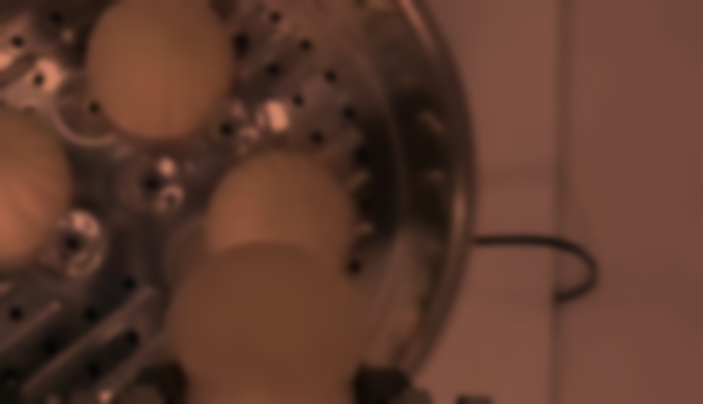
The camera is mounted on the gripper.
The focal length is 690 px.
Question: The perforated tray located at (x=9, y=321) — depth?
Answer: 32.0 cm

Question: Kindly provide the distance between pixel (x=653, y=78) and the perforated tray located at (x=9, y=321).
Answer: 56.4 cm

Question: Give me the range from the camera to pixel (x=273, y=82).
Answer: 38.5 cm

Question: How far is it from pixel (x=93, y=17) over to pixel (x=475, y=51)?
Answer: 34.4 cm

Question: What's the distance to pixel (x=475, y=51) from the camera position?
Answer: 60.2 cm

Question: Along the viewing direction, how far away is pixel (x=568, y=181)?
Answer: 60.5 cm

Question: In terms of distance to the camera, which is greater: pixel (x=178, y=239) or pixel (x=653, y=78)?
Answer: pixel (x=653, y=78)

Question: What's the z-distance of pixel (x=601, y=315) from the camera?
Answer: 59.1 cm

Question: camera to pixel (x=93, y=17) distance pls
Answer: 36.1 cm

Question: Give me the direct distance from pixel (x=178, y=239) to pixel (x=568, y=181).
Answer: 36.8 cm

